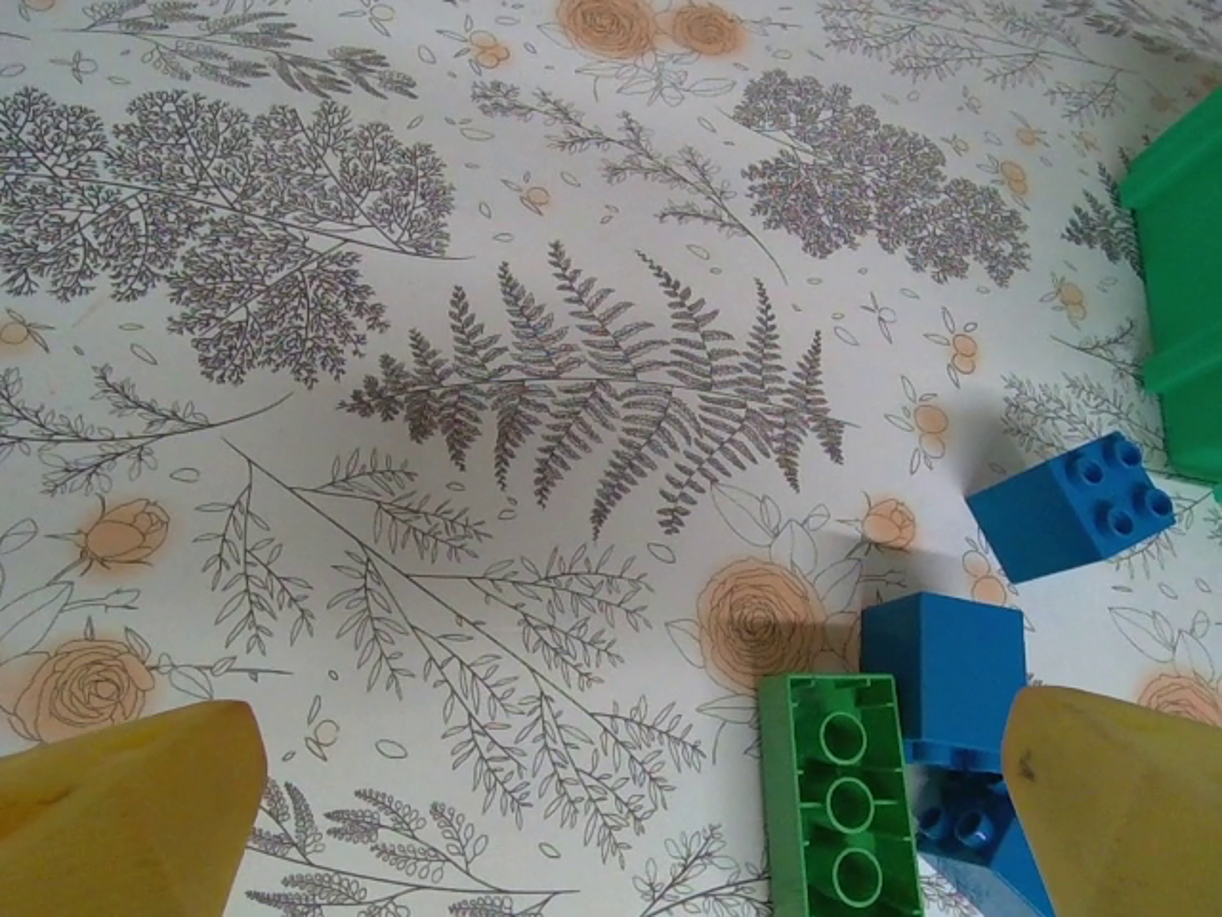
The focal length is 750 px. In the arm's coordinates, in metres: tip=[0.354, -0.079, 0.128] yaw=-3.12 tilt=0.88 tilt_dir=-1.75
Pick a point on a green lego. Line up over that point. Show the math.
Green lego: pixel (842, 851)
Where the gripper would land: (530, 757)
Error right in the picture ≈ 0.076 m
Error up in the picture ≈ -0.023 m
Picture right, in the arm's axes = (cos(yaw), sin(yaw)) = (cos(-3.12), sin(-3.12)) = (-1.000, -0.022)
Picture up, in the arm's axes = (-sin(yaw), cos(yaw)) = (0.022, -1.000)
Move = error right × picture right + error up × picture up = 0.076 × (-1.000, -0.022) + (-0.023) × (0.022, -1.000) = (-0.077, 0.021) m
New position = tip + move = (0.354, -0.079) + (-0.077, 0.021) = (0.277, -0.058) m
Distance to move = √((-0.077)² + 0.021²) = 0.080 m
Lined up to begin with (within 0.02 m)? 0.080 ≥ 0.02, so no
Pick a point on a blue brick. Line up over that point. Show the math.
Blue brick: pixel (969, 835)
Where the gripper would land: (530, 757)
Error right in the picture ≈ 0.110 m
Error up in the picture ≈ -0.020 m
Picture right, in the arm's axes = (cos(yaw), sin(yaw)) = (cos(-3.12), sin(-3.12)) = (-1.000, -0.022)
Picture up, in the arm's axes = (-sin(yaw), cos(yaw)) = (0.022, -1.000)
Move = error right × picture right + error up × picture up = 0.110 × (-1.000, -0.022) + (-0.020) × (0.022, -1.000) = (-0.110, 0.018) m
New position = tip + move = (0.354, -0.079) + (-0.110, 0.018) = (0.244, -0.061) m
Distance to move = √((-0.110)² + 0.018²) = 0.111 m
Lined up to begin with (within 0.02 m)? 0.111 ≥ 0.02, so no
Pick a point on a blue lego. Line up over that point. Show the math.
Blue lego: pixel (1079, 507)
Where the gripper would land: (530, 757)
Error right in the picture ≈ 0.150 m
Error up in the picture ≈ 0.064 m
Picture right, in the arm's axes = (cos(yaw), sin(yaw)) = (cos(-3.12), sin(-3.12)) = (-1.000, -0.022)
Picture up, in the arm's axes = (-sin(yaw), cos(yaw)) = (0.022, -1.000)
Move = error right × picture right + error up × picture up = 0.150 × (-1.000, -0.022) + 0.064 × (0.022, -1.000) = (-0.149, -0.067) m
New position = tip + move = (0.354, -0.079) + (-0.149, -0.067) = (0.205, -0.146) m
Distance to move = √((-0.149)² + (-0.067)²) = 0.163 m
Lined up to begin with (within 0.02 m)? 0.163 ≥ 0.02, so no
